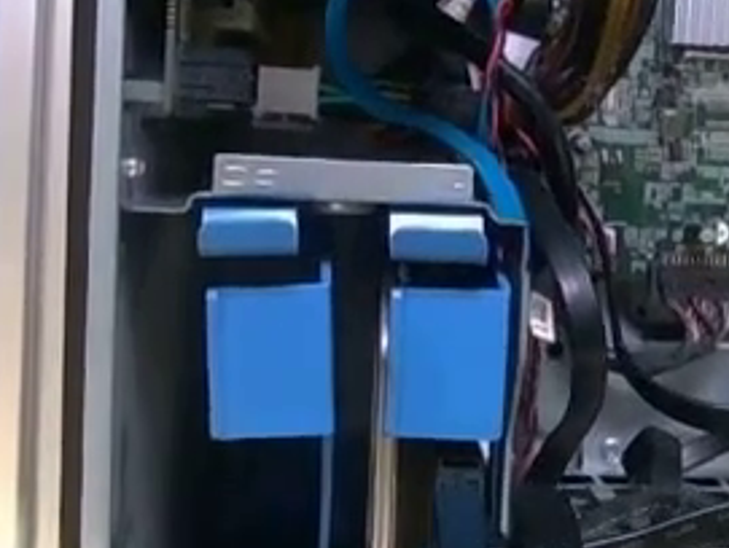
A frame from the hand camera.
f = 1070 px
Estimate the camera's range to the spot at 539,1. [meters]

0.281 m

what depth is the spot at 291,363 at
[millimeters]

183 mm

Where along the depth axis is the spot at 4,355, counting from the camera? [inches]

13.3 in

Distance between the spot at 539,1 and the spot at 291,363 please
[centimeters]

14.5 cm

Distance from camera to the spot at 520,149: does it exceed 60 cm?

no

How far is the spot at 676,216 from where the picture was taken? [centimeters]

31.6 cm

